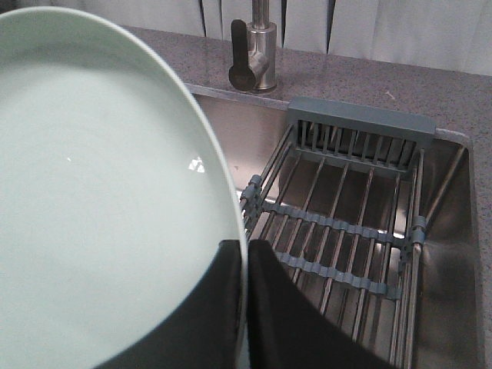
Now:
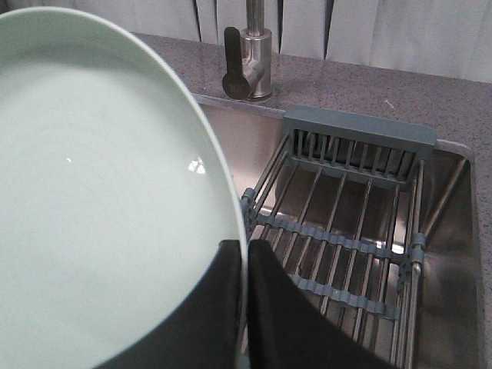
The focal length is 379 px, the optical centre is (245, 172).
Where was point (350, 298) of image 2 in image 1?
[354, 280]
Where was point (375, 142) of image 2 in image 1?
[376, 132]
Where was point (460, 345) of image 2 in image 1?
[459, 318]
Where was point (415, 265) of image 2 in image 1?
[416, 246]
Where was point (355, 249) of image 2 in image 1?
[358, 234]
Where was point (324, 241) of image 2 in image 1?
[328, 227]
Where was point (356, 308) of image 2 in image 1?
[359, 289]
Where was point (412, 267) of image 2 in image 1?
[413, 247]
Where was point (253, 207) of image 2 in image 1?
[259, 194]
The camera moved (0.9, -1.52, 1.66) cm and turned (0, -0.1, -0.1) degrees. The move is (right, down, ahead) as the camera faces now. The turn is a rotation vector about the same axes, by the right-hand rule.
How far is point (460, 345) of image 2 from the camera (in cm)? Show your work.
In image 1: (459, 318)
Lens distortion: small
Corrected for the turn = (459, 318) rotated by (0, 0.1, 0.1) degrees = (460, 319)
Parallax in y = 319 − 345 = -26 px
Pixels from centre = 319 − 172 = 147 px
Depth = (focal length × move down − pixels from centre × move ahead) ÷ parallax = (379 × (-1.52) − 147 × 1.66) ÷ (-26) = (-576.08 − 244.02) ÷ (-26) = -820.1 ÷ (-26) = 31.5 cm
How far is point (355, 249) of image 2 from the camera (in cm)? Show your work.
In image 1: (358, 234)
Lens distortion: small
Corrected for the turn = (358, 234) rotated by (0, 0.1, 0.1) degrees = (359, 234)
Parallax in y = 234 − 249 = -15 px
Pixels from centre = 234 − 172 = 62 px
Depth = (focal length × move down − pixels from centre × move ahead) ÷ parallax = (379 × (-1.52) − 62 × 1.66) ÷ (-15) = (-576.08 − 102.92) ÷ (-15) = -679 ÷ (-15) = 45.3 cm
